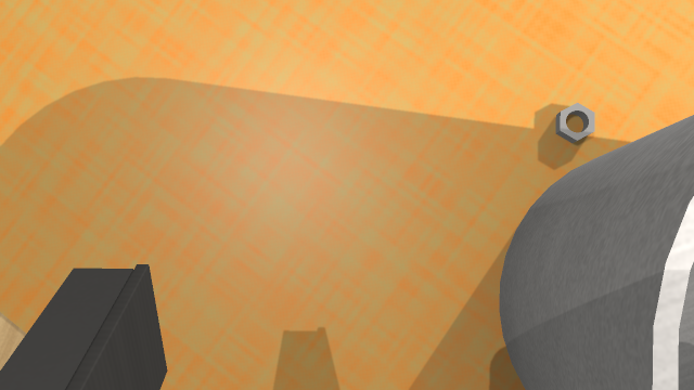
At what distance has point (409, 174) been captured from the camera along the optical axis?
0.19m

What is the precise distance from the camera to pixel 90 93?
0.20 m

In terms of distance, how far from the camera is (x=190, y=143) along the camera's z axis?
19.4 centimetres

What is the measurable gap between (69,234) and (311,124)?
81 millimetres

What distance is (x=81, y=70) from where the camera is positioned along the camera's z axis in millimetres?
198

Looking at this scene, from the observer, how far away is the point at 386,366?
7.24 inches

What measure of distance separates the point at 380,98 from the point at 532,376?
3.53 inches

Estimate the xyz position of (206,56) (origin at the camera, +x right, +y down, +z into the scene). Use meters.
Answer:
(-0.043, -0.043, 0.196)

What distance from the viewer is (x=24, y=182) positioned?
0.20 m

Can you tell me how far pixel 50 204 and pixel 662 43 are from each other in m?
0.19

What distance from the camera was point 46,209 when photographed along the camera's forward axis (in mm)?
195

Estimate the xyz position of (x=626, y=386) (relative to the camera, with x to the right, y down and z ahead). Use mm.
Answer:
(38, 26, 85)

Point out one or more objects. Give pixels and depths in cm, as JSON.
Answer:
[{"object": "nut", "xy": [582, 115], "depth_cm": 18.4}]

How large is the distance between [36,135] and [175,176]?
4.6 cm

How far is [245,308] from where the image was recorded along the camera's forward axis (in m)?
0.19
